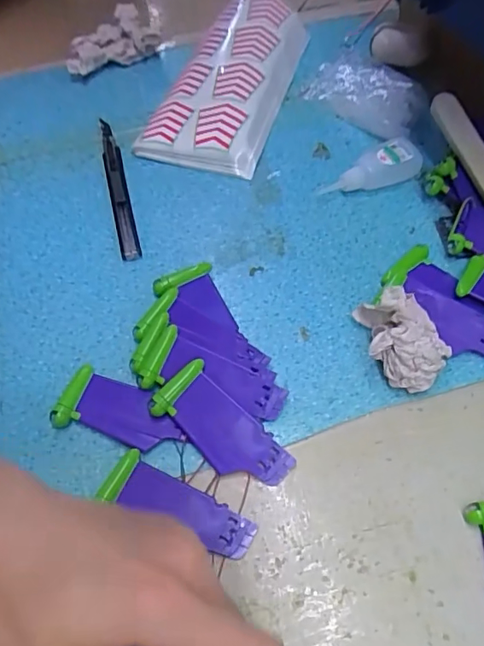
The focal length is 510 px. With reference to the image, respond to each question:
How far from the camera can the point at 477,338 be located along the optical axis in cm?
32.9

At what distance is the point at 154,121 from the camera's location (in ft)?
1.539

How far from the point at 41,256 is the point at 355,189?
24.9 cm

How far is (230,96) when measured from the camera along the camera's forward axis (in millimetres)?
452

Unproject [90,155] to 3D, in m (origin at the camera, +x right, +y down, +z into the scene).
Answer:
(-0.124, -0.134, 0.455)

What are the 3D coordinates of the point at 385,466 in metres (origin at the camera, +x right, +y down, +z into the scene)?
(0.089, 0.090, 0.295)

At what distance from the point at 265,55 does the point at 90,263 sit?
0.833 ft

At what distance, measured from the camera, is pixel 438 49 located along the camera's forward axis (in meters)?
0.474

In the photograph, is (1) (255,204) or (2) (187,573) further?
(1) (255,204)

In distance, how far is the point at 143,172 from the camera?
1.462ft

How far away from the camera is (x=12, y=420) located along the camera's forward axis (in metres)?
0.326

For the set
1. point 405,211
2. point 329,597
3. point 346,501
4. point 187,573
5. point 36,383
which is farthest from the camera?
point 405,211

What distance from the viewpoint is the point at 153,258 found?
0.395 metres

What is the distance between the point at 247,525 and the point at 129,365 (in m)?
0.133

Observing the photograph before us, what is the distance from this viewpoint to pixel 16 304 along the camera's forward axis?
378 mm

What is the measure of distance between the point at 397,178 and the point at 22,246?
298mm

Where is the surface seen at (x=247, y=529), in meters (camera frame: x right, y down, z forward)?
(0.004, 0.121, 0.277)

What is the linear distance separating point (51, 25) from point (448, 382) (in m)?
0.570

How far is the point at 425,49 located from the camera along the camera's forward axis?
19.10 inches

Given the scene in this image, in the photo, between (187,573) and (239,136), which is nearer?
(187,573)

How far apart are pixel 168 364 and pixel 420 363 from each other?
15.7cm

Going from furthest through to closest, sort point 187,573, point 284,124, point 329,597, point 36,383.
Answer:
point 284,124 > point 36,383 > point 329,597 > point 187,573
